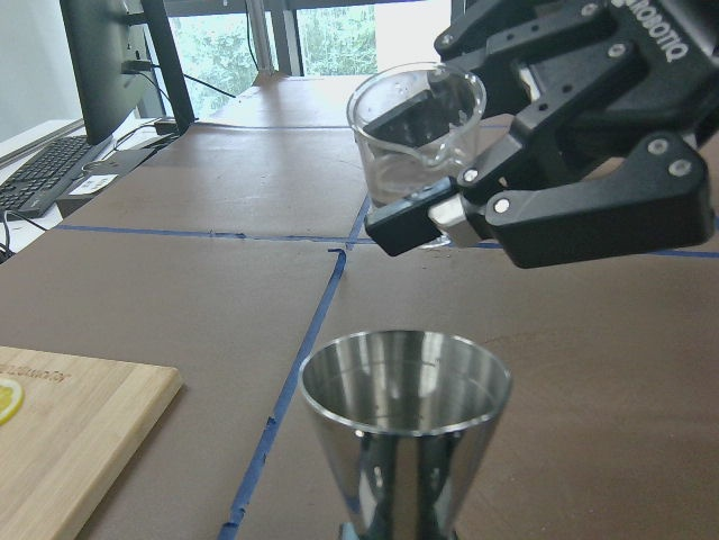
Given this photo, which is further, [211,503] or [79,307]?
[79,307]

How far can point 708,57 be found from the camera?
0.15 metres

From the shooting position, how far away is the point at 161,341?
468mm

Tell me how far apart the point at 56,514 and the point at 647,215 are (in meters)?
0.35

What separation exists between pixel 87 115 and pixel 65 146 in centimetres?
49.3

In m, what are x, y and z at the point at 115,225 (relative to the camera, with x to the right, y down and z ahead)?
(-0.315, -0.061, 0.672)

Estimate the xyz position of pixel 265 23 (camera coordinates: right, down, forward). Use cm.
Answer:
(-22.0, -58.2, 121.7)

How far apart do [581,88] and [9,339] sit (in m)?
0.52

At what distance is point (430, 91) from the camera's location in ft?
0.67

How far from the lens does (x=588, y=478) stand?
1.074ft

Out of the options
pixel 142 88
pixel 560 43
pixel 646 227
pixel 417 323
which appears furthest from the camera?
pixel 142 88

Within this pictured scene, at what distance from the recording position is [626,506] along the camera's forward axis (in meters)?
0.31

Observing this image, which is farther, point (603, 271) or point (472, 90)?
point (603, 271)

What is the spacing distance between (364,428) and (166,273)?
0.46 meters

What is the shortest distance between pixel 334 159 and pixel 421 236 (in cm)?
63.9

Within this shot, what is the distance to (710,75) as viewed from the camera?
0.15 meters

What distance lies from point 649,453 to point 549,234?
0.25m

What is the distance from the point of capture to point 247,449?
36.4cm

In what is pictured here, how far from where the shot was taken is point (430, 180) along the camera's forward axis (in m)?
0.20

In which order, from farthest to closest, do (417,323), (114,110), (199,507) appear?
(114,110) → (417,323) → (199,507)

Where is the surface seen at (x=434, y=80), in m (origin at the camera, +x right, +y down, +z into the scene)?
(0.029, -0.075, 0.203)

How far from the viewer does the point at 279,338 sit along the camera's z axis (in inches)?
18.21
